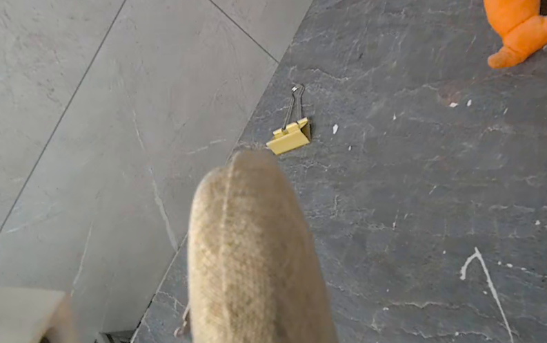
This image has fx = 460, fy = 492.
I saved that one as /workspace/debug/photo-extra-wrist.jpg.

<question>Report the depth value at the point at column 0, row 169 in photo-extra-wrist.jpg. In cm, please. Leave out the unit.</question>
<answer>53.2</answer>
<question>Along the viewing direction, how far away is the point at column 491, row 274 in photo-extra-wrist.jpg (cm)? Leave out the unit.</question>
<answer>32.5</answer>
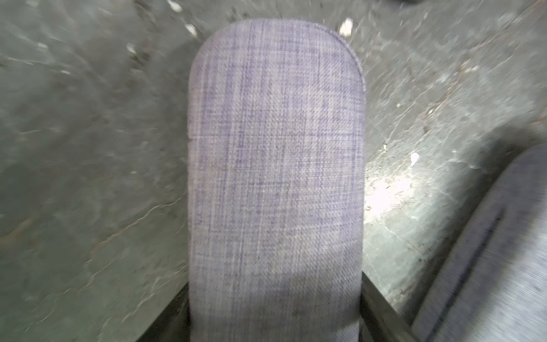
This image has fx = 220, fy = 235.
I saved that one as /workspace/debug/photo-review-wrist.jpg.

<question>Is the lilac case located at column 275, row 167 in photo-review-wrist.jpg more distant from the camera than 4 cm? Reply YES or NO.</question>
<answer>YES</answer>
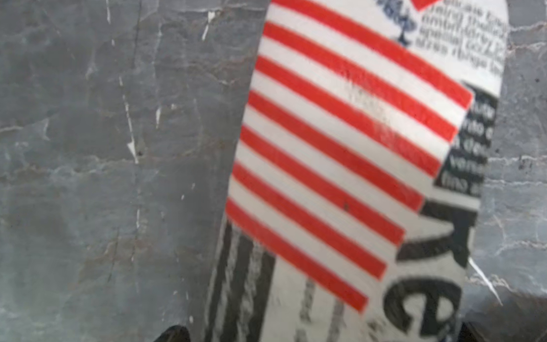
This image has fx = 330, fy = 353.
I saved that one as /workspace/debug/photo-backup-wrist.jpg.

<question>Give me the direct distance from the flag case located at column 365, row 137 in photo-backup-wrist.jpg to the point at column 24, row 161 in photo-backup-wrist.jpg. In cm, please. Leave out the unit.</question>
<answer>10.9</answer>
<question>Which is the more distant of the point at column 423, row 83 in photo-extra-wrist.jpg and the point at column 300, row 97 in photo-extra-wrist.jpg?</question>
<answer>point at column 300, row 97 in photo-extra-wrist.jpg</answer>
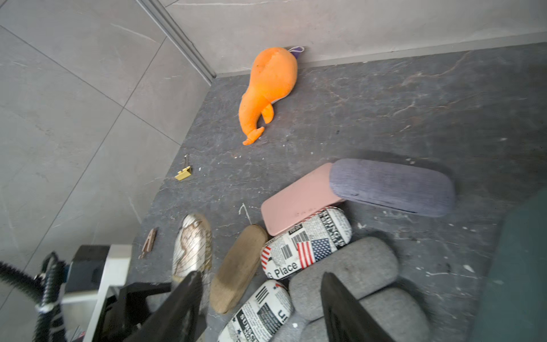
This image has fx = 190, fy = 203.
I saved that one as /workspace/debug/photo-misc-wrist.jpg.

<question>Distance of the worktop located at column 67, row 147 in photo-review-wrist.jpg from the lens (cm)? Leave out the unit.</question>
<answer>11.0</answer>
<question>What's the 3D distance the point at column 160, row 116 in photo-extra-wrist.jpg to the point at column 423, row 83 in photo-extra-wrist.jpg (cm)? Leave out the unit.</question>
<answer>33.9</answer>
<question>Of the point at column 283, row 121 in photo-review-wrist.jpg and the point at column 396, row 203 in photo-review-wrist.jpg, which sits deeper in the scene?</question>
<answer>point at column 396, row 203 in photo-review-wrist.jpg</answer>
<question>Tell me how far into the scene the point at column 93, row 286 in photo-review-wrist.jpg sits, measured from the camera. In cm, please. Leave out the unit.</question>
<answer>11.7</answer>
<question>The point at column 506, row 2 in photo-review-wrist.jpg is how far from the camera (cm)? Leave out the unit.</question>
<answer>10.7</answer>
